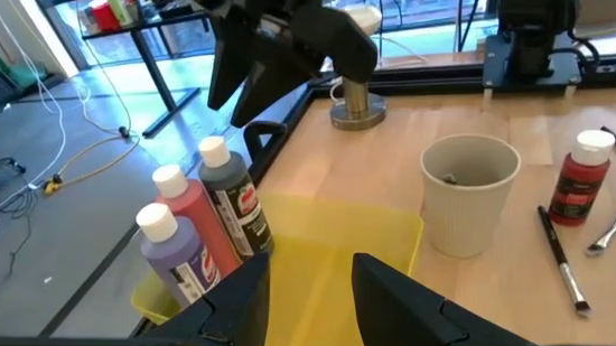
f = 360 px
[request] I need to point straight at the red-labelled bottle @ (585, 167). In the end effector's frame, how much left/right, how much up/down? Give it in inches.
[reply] Right by 10.8 inches, then down by 1.0 inches.
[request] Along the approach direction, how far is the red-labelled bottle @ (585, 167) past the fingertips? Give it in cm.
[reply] About 22.8 centimetres.
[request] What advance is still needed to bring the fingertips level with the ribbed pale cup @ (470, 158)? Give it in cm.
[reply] About 26.1 centimetres.
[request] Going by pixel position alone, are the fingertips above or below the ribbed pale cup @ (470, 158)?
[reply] Below.
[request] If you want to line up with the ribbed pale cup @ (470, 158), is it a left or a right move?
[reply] Right.
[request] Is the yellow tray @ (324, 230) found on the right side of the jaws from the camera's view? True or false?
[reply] True.
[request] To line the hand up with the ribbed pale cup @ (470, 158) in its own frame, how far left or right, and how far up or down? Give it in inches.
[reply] Right by 7.3 inches, then down by 1.0 inches.
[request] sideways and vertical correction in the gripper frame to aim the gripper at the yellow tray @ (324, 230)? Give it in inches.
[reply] Right by 1.8 inches, then down by 4.7 inches.
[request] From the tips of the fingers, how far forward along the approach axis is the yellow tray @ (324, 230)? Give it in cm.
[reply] About 29.7 centimetres.
